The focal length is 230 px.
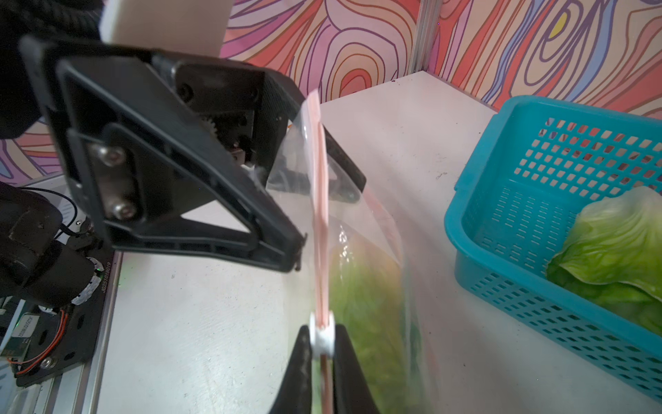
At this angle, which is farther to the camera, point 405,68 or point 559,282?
point 405,68

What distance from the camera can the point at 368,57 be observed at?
59.5cm

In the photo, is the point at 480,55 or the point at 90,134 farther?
the point at 480,55

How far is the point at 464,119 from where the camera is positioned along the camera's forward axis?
1.532ft

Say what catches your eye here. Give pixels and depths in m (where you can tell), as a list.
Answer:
- zip-top bag (372, 229)
- pink zip strip (319, 179)
- white slider (321, 341): 0.081 m

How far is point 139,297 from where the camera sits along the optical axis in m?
0.301

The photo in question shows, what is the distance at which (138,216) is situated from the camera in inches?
3.72

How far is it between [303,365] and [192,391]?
0.242 m

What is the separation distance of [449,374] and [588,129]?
31.7 centimetres

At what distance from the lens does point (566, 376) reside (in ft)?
0.705

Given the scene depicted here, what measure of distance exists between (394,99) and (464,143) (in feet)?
0.632

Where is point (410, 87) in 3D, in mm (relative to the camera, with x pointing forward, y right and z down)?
(564, 220, -271)

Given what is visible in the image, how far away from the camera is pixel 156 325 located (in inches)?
10.92

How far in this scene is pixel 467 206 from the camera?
8.43 inches

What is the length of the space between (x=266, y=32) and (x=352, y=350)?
56.2 cm

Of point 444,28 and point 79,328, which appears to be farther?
point 444,28

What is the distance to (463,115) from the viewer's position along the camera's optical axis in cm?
47.4

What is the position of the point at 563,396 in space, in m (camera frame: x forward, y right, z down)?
(0.206, 0.217, 0.158)
